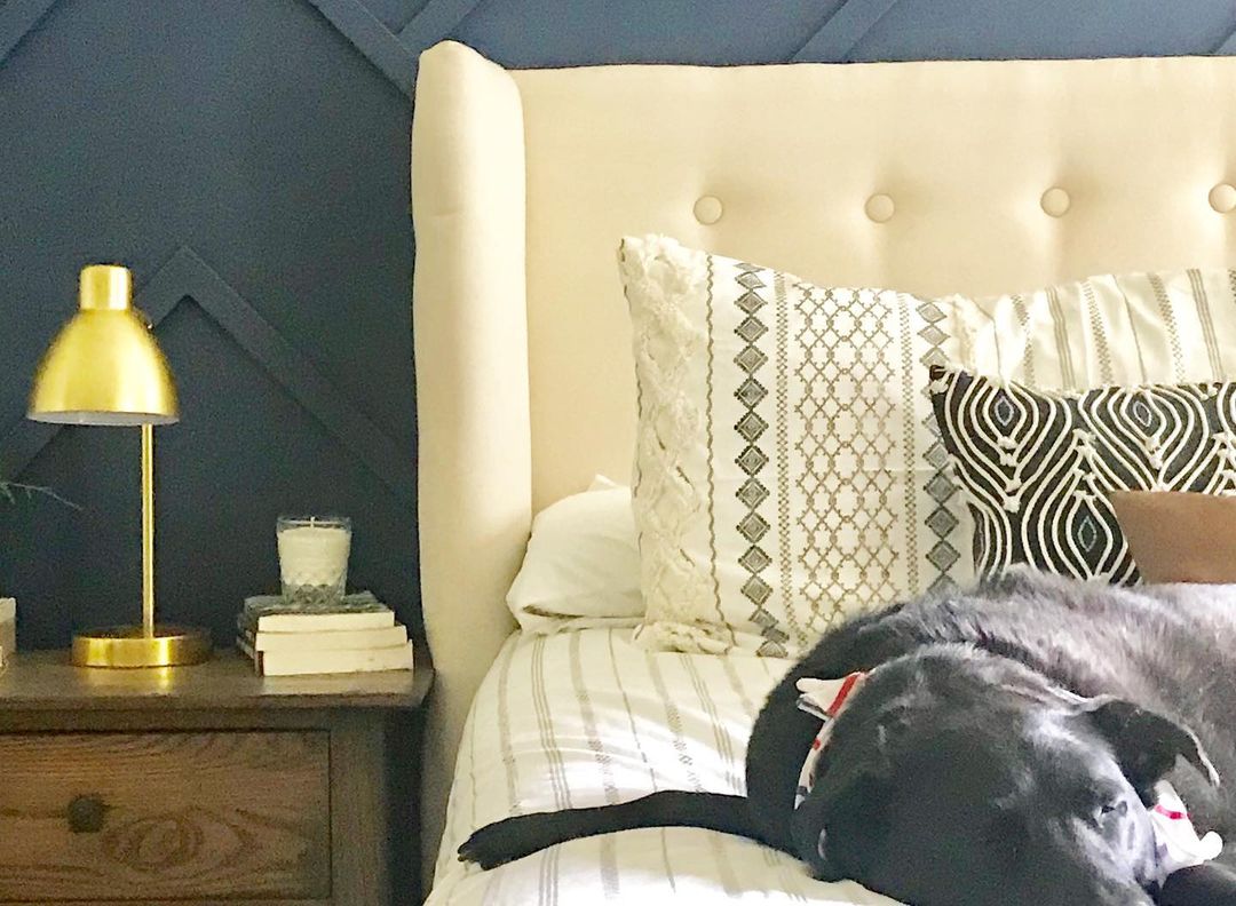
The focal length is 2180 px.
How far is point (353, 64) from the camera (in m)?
2.798
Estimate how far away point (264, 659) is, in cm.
242.5
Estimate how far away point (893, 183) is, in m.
2.675
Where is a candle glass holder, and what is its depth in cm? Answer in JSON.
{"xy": [314, 558], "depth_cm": 255.5}
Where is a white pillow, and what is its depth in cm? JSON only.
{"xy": [580, 564], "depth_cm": 242.4}
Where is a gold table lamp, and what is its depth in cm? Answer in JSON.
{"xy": [118, 395], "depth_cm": 246.7}
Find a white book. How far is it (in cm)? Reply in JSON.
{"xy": [329, 660], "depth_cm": 243.3}
